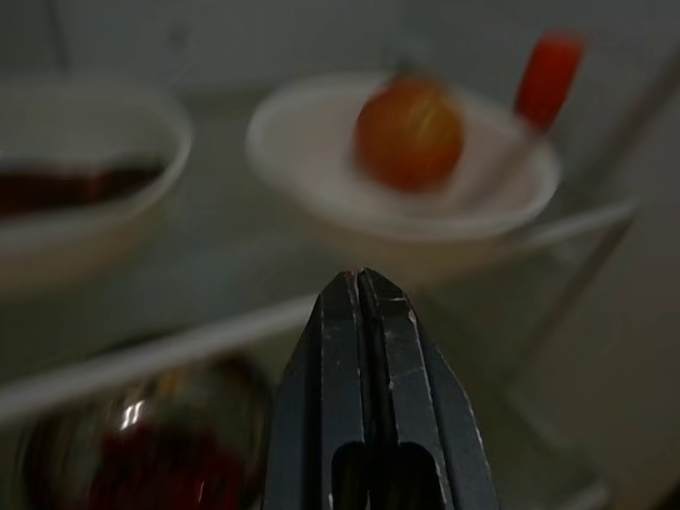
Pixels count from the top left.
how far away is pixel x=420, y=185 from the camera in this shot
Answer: 27.4 centimeters
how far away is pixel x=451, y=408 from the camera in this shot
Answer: 7.2 centimeters
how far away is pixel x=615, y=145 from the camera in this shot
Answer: 31.2 centimeters
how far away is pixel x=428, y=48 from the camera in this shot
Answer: 45.1 centimeters
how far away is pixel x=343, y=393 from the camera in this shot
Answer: 7.2 centimeters
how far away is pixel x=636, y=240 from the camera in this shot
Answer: 32.2 centimeters
